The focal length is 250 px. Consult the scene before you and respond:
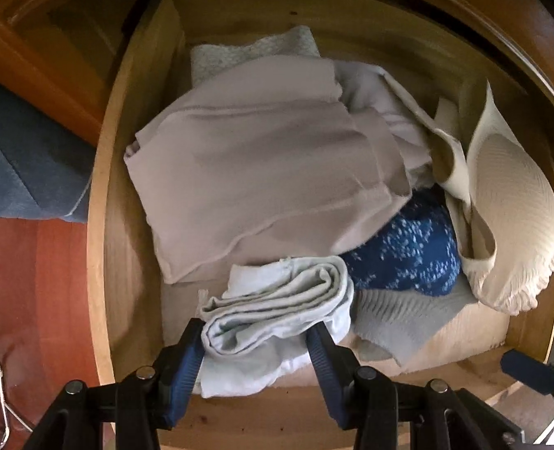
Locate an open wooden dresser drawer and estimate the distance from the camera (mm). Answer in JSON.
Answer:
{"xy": [99, 235], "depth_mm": 87}

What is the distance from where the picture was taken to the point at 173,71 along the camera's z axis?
145mm

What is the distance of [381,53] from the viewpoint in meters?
0.170

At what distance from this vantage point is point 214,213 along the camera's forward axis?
0.097 metres

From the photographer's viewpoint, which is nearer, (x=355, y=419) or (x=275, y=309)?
(x=355, y=419)

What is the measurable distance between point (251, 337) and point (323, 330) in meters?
0.030

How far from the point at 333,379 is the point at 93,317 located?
98 mm

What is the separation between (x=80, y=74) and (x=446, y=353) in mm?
306

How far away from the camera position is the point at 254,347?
0.097 metres

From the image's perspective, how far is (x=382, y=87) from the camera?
12.0 cm

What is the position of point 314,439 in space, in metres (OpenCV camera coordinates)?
(0.025, 0.121, 0.106)

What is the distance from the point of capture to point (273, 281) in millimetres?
102

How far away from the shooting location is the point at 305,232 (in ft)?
0.320

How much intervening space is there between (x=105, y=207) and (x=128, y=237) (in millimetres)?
24

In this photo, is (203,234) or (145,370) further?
(203,234)

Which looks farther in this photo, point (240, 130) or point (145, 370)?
point (240, 130)

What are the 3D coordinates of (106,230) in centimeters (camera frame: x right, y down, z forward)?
(-7.1, 0.1, 9.0)

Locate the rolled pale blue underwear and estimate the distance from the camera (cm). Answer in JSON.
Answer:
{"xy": [281, 301], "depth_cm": 9.9}

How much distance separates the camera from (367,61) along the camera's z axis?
0.564 ft
